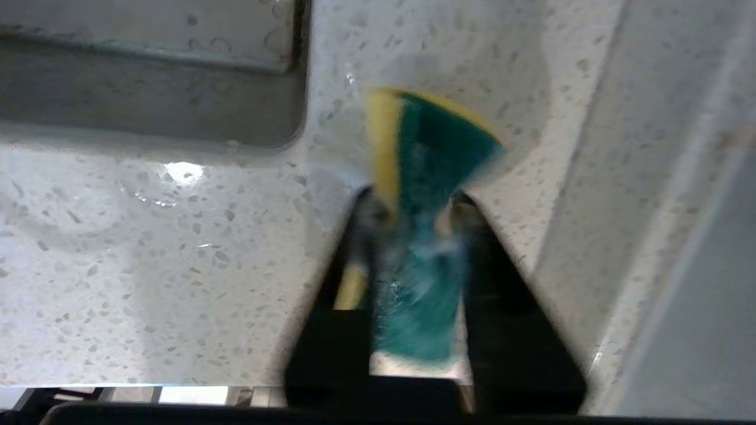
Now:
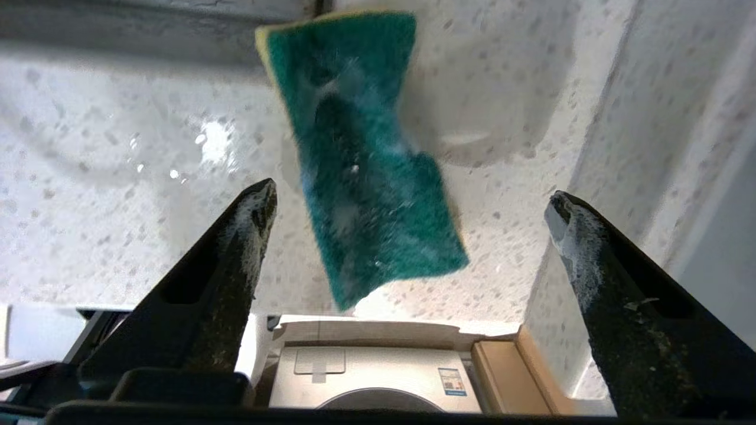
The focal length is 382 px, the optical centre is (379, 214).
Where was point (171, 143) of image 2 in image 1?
[138, 220]
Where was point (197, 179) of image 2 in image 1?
[165, 255]
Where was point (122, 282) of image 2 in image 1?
[80, 359]
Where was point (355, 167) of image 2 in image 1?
moved
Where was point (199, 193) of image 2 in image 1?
[168, 268]
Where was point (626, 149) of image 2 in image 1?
[590, 227]
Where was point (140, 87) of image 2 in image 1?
[107, 167]
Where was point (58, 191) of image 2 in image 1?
[13, 270]
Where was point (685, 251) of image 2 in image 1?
[649, 330]
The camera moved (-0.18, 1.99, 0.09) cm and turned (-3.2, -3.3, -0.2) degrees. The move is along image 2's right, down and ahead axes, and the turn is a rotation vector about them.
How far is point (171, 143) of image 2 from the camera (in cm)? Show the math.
Match in image 1: (138, 220)
Lens distortion: small
Corrected for the turn = (138, 220) rotated by (3.2, 3.3, 0.2) degrees = (168, 198)
Parallax in y = 198 − 143 = 55 px
Pixels from centre = 198 − 214 = -16 px
Depth = (focal length × move down − pixels from centre × move ahead) / parallax = (382 × 1.99 − (-16) × 0.09) / 55 = (760.18 − (-1.44)) / 55 = 761.62 / 55 = 13.8 cm
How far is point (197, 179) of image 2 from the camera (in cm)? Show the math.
Match in image 1: (165, 255)
Lens distortion: small
Corrected for the turn = (165, 255) rotated by (3.2, 3.3, 0.2) degrees = (194, 232)
Parallax in y = 232 − 179 = 53 px
Pixels from centre = 232 − 214 = 18 px
Depth = (focal length × move down − pixels from centre × move ahead) / parallax = (382 × 1.99 − 18 × 0.09) / 53 = (760.18 − 1.62) / 53 = 758.56 / 53 = 14.3 cm
